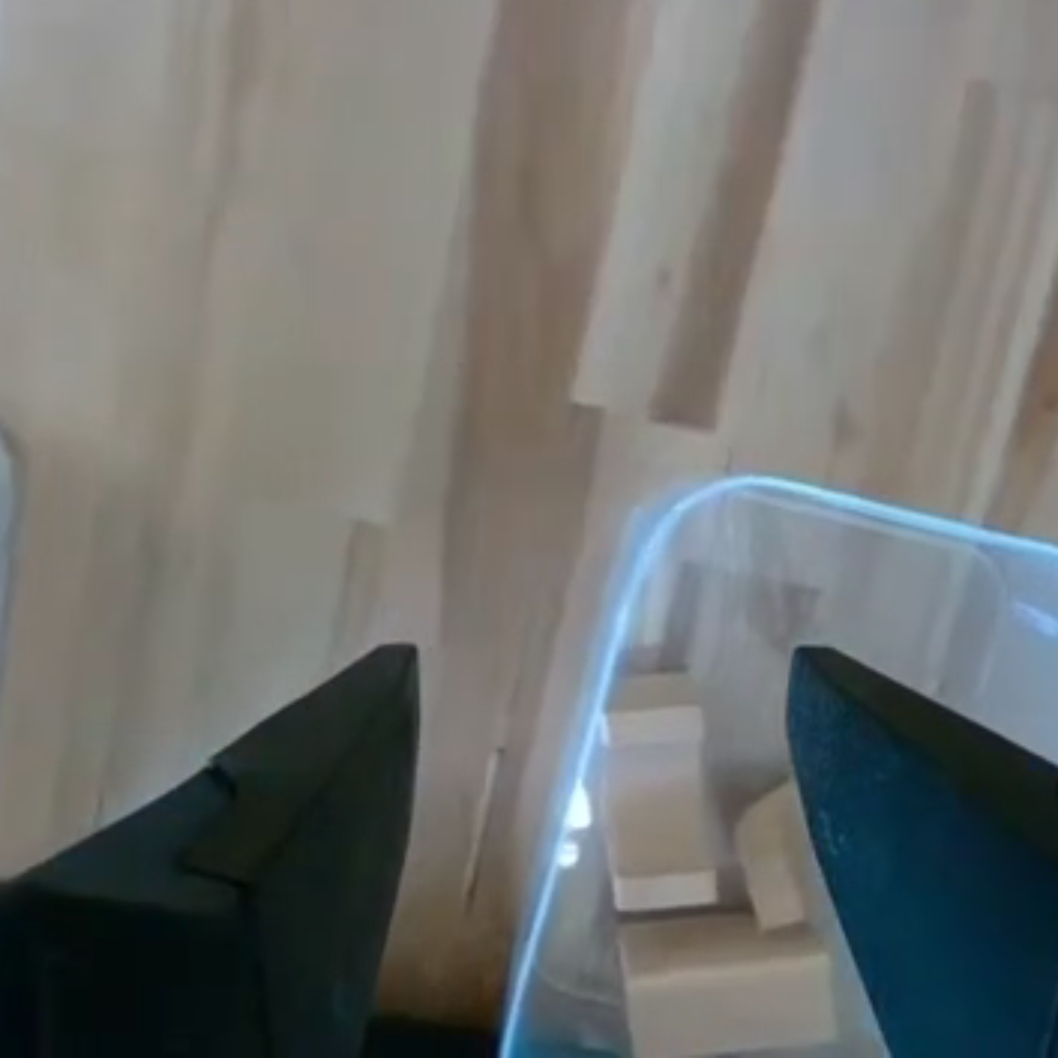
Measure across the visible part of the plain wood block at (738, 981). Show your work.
Physical span ≈ 6.1 cm
Edge pixels: (624, 992), (830, 973)
Apparent span = √((830 − 624)² + (992 − 973)²) = 207 px
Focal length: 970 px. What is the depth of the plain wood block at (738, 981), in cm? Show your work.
Distance from the camera = focal length × physical span ÷ apparent span = 970 × 6.1 ÷ 207 = 28.6 cm
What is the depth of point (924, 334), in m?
0.287
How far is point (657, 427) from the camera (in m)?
0.291
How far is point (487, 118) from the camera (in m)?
0.275
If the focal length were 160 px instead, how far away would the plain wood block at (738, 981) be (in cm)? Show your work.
Distance from the camera = focal length × physical span ÷ apparent span = 160 × 6.1 ÷ 207 = 4.7 cm
